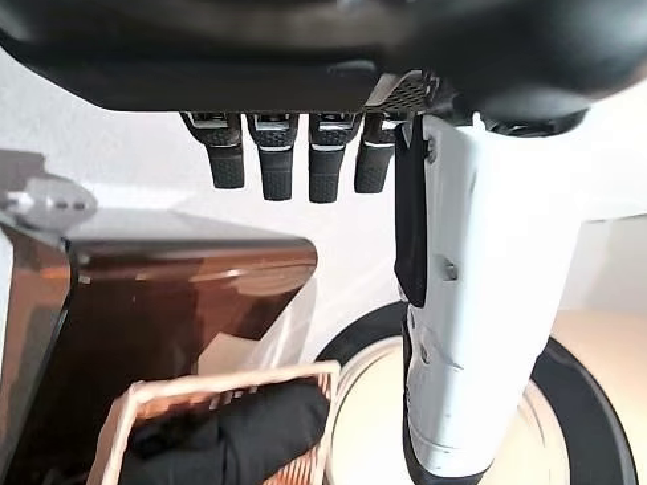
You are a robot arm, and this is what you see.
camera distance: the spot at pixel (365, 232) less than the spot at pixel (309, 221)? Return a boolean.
False

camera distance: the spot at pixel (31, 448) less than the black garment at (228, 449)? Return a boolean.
False

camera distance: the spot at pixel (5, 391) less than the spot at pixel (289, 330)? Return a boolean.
True

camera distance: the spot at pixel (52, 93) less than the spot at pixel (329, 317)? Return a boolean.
True

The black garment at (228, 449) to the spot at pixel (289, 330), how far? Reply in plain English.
Straight line: 62.6 centimeters.

